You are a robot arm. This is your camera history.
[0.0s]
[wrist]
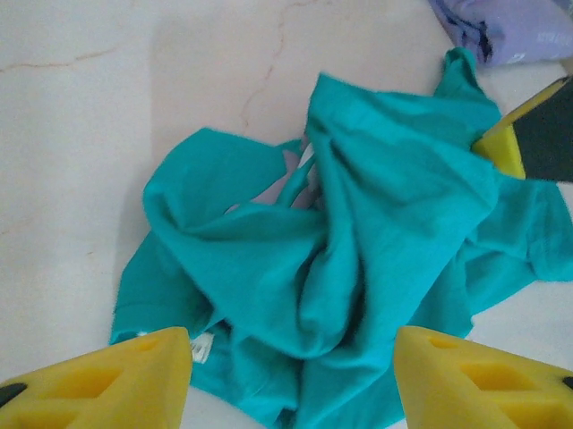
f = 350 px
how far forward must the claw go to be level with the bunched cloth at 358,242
8.6 centimetres
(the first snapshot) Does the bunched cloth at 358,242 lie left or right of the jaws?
Right
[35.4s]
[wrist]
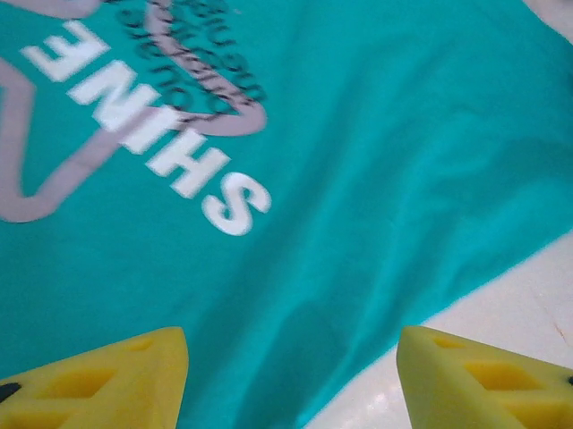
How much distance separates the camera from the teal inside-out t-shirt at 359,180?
21.1 centimetres
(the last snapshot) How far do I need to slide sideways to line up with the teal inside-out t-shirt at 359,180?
Right by 4.1 centimetres
